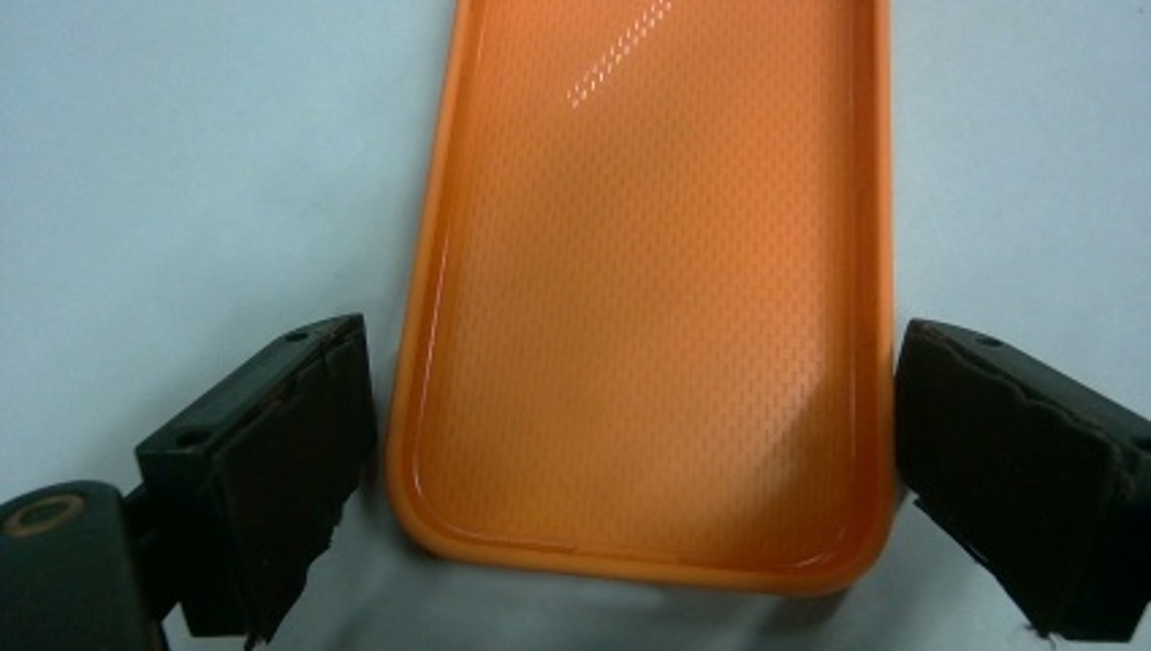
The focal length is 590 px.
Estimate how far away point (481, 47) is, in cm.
11.1
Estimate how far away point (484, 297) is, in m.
0.101
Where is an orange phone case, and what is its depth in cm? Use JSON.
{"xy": [642, 429], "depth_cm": 9.6}
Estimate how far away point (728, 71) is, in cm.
11.0
